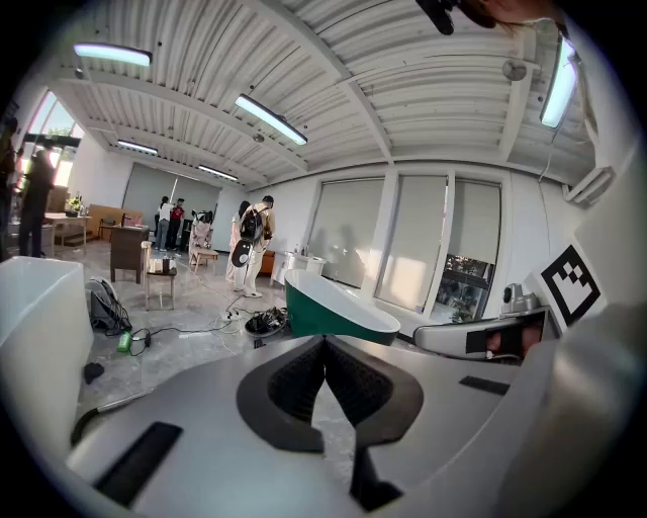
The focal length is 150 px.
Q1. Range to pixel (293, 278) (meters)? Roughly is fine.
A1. 1.66 meters

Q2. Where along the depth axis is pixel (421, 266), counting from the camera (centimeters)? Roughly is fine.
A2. 209 centimeters

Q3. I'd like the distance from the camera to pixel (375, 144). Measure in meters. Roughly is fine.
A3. 2.19 meters

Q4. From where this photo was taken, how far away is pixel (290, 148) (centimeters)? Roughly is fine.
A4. 278 centimeters

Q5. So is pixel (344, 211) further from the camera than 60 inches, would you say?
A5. yep

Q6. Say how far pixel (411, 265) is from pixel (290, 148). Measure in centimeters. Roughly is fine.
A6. 328 centimeters

